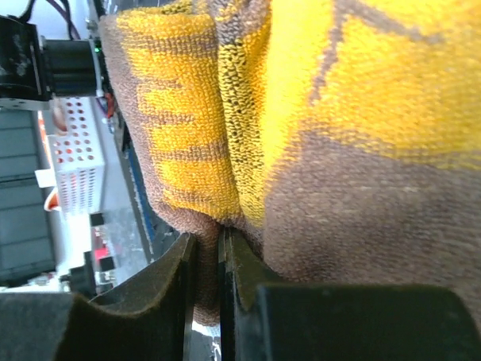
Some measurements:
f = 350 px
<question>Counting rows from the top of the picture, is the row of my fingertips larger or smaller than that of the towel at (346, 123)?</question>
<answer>Larger</answer>
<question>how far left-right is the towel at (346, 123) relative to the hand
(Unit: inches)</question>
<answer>Right 1.4 inches</answer>
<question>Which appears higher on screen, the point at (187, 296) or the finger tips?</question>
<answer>The finger tips</answer>
